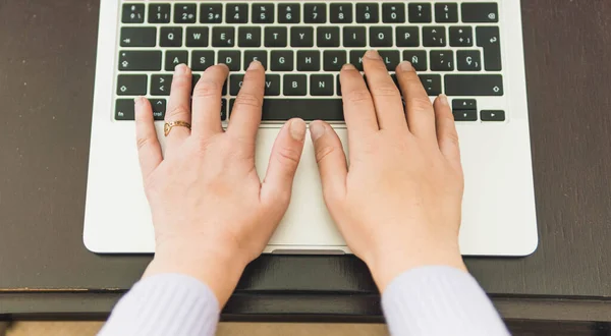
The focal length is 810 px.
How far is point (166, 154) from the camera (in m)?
0.570
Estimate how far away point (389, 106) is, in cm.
57.4
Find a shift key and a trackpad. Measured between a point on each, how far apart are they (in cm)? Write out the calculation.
Shift key: at (474, 85), depth ≈ 57.7 cm
Trackpad: at (302, 199), depth ≈ 55.9 cm
Gap across the image ≈ 14.6 cm
Depth gap = 57.7 - 55.9 = 1.8 cm
Total distance = √(gap across the image² + depth gap²) = √(14.6² + 1.8²) = 14.7 cm
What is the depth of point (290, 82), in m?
0.580
